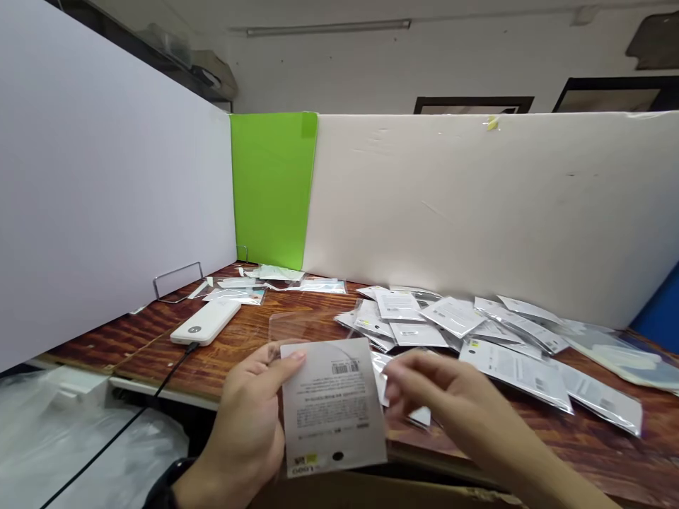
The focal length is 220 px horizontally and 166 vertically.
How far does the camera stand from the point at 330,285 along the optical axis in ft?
2.23

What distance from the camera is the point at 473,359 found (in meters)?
0.40

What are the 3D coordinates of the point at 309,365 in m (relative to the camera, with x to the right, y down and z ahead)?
(-0.028, 0.135, 0.203)

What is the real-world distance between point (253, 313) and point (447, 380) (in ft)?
1.33

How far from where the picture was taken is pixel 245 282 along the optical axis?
0.60m

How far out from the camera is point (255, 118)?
58.0 cm

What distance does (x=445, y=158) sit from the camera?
1.864ft

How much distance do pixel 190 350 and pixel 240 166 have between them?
25.32 inches

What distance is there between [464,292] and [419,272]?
143 mm

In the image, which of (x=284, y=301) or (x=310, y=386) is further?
(x=284, y=301)

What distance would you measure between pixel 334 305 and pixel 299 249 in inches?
10.96

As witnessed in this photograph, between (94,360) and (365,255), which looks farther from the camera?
(365,255)

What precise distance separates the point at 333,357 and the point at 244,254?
67.2 centimetres

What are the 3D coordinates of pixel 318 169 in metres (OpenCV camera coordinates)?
(-0.061, -0.311, 0.614)

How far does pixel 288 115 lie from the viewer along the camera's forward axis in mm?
561

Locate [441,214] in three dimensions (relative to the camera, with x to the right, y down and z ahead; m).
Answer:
(0.260, -0.137, 0.612)

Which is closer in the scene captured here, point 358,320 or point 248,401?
point 248,401

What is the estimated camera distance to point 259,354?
0.20m

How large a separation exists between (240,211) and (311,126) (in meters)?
0.39

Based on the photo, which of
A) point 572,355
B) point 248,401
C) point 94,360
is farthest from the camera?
point 572,355

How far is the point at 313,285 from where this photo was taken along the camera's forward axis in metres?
0.67

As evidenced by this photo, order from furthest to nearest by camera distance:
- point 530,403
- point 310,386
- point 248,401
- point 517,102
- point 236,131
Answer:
point 517,102 → point 236,131 → point 530,403 → point 310,386 → point 248,401

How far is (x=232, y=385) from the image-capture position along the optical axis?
0.17 metres
